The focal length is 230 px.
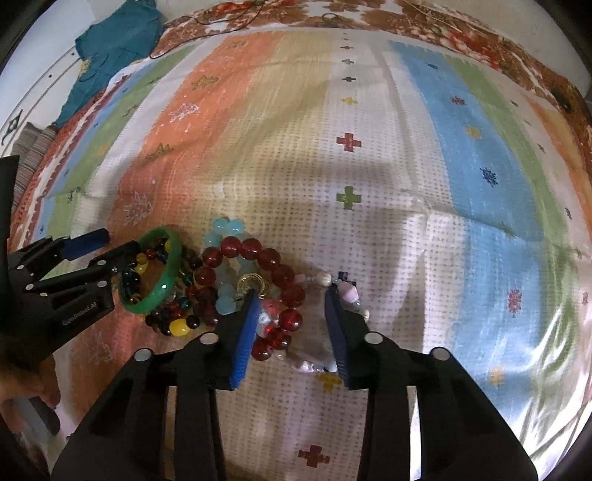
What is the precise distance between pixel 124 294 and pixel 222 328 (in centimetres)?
11.5

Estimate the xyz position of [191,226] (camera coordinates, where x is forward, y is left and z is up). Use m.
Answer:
(0.160, 0.079, 0.012)

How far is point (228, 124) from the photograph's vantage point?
0.638ft

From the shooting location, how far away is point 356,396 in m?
0.105

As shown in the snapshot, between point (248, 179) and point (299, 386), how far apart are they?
14.4cm

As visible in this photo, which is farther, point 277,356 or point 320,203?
point 320,203

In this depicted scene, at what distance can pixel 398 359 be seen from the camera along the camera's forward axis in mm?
63

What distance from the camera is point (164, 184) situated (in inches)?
6.99

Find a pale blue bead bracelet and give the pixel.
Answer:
(222,229)

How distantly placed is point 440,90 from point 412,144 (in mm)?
146

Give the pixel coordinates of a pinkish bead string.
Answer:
[348,291]

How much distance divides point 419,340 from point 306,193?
0.119 meters

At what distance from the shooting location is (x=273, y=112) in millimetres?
192

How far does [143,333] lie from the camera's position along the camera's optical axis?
134mm

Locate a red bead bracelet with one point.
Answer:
(281, 274)

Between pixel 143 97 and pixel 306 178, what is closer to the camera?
pixel 306 178

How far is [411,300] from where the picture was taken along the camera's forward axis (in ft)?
0.393

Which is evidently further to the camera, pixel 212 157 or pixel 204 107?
pixel 204 107

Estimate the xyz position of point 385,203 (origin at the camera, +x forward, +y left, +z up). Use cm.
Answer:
(14.2, -6.0, 2.6)

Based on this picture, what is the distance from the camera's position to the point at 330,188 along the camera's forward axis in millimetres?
150
